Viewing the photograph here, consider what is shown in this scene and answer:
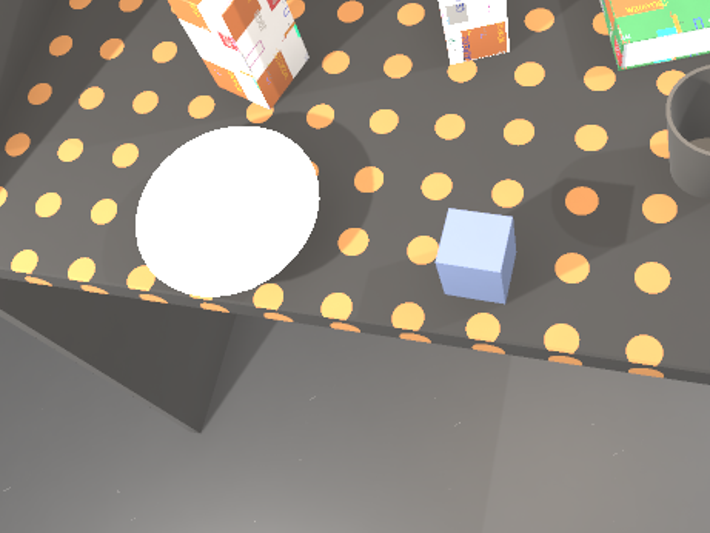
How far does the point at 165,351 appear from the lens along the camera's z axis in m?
1.215

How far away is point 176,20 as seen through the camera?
0.850 meters

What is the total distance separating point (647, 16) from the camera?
691mm

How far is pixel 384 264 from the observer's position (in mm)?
688

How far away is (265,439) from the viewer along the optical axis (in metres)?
1.331

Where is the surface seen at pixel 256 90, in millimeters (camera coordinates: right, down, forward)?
(-88, -157, 755)

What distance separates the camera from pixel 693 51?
704mm

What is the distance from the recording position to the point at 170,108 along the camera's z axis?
80.4 cm

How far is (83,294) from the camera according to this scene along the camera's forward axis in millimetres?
1008

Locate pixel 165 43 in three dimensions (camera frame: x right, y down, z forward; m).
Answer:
(-0.188, -0.220, 0.840)

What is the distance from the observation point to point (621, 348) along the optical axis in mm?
618
